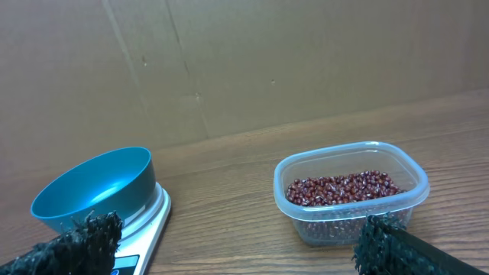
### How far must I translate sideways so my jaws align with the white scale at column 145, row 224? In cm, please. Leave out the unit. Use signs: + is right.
-14.2

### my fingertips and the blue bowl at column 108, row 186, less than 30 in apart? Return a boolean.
True

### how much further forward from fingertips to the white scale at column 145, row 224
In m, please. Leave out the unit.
0.200

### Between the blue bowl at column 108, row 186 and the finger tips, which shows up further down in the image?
The finger tips

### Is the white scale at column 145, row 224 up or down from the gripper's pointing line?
down

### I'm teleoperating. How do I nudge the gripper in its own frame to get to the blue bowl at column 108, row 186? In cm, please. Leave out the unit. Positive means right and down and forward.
(-23.8, 18.9, 28.5)

